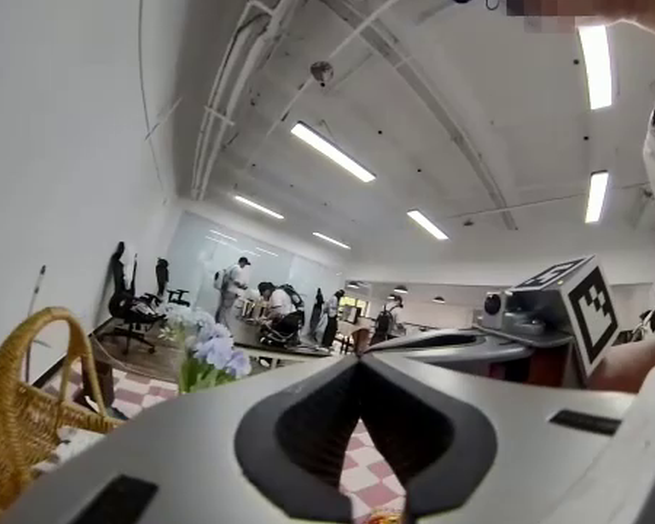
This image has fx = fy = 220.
Relative to the camera, the surface at (268, 267) sits at a depth of 5.30 metres.
The image puts the surface at (347, 155) at a depth of 2.33 metres.
The distance between the lens and the surface at (389, 274) is 5.49 metres.
When the surface at (323, 366) and the surface at (165, 201) are compared by camera distance, the farther is the surface at (165, 201).
Measured from the camera, the surface at (329, 243) is 6.09 metres away.
